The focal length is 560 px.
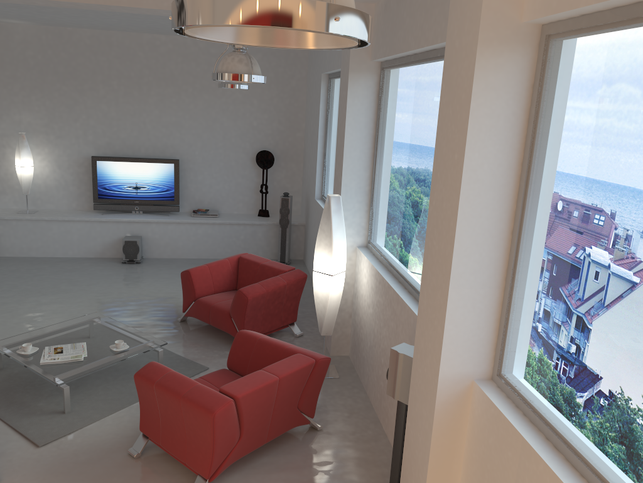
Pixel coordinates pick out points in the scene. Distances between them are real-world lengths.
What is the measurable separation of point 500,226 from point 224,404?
1999mm

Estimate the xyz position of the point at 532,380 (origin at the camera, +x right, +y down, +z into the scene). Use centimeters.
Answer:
(101, 66, 265)

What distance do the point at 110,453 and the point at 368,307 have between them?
245 cm

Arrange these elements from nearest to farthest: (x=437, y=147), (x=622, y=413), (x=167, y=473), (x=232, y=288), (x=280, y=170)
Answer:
1. (x=622, y=413)
2. (x=437, y=147)
3. (x=167, y=473)
4. (x=232, y=288)
5. (x=280, y=170)

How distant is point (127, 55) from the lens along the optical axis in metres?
8.81

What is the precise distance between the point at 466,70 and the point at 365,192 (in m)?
2.91

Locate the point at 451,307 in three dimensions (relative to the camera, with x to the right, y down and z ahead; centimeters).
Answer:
(67, 34, 286)

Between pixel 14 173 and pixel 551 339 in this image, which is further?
pixel 14 173

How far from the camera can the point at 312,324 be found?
22.0ft

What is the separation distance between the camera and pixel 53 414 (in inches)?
179

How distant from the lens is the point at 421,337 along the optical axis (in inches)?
127

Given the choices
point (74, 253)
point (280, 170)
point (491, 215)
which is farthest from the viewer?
point (280, 170)

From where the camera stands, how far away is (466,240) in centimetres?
278

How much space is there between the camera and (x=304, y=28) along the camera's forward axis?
91 cm

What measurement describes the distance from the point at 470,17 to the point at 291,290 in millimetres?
4048

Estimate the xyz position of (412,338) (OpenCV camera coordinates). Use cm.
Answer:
(65, 69, 395)

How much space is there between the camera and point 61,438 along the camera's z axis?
4.26 m

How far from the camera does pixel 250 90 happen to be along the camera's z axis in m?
9.24

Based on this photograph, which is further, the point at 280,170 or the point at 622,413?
the point at 280,170

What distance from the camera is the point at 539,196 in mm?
2623

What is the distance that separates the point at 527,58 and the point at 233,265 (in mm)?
4727

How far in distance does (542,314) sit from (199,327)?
15.2ft
